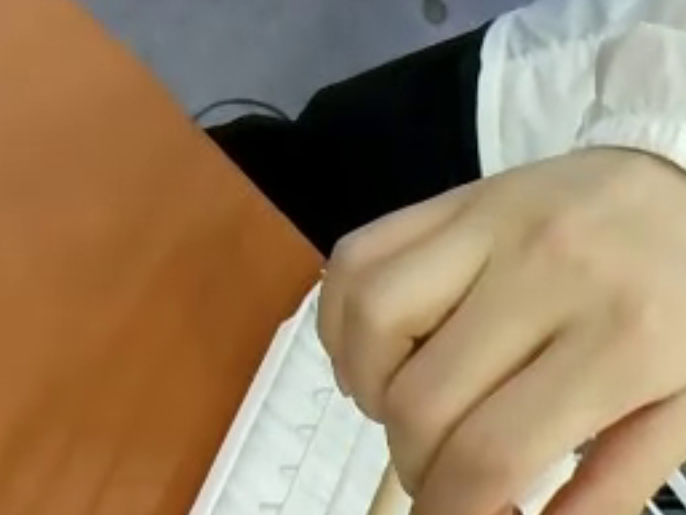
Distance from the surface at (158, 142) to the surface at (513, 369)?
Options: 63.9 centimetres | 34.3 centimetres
34.3 centimetres
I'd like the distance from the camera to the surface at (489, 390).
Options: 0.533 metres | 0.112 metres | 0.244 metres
0.244 metres
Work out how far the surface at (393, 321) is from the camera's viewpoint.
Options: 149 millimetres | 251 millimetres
251 millimetres
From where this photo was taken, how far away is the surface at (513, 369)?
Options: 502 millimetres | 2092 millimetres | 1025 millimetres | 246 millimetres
246 millimetres
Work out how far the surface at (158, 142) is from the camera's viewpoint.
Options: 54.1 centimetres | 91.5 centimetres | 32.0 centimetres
54.1 centimetres
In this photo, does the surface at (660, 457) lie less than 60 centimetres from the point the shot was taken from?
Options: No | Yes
Yes
